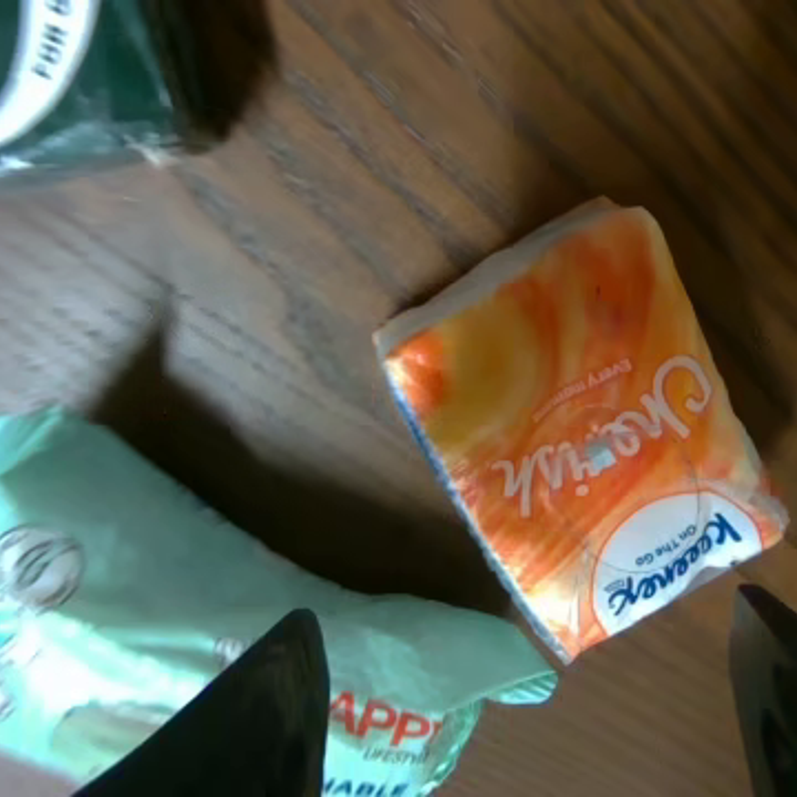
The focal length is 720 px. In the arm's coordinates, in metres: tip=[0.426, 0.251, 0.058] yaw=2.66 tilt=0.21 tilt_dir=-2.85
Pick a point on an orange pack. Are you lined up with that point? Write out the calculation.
Orange pack: pixel (550, 368)
Spot straight below the gripper: (477, 536)
Offset right in the picture: about 0.013 m
Offset up in the picture: about 0.029 m
Picture right, in the arm's axes = (cos(yaw), sin(yaw)) = (cos(2.66), sin(2.66)) = (-0.886, 0.463)
Picture up, in the arm's axes = (-sin(yaw), cos(yaw)) = (-0.463, -0.886)
Move = offset right * picture right + offset up * picture up = 0.013 * (-0.886, 0.463) + 0.029 * (-0.463, -0.886) = (-0.025, -0.020) m
Target = tip + move = (0.426, 0.251) + (-0.025, -0.020) = (0.401, 0.231) m
Distance to move = sqrt((-0.025)^2 + (-0.020)^2) = 0.032 m
Lined up (within 0.02 m)? 0.032 >= 0.02, so no
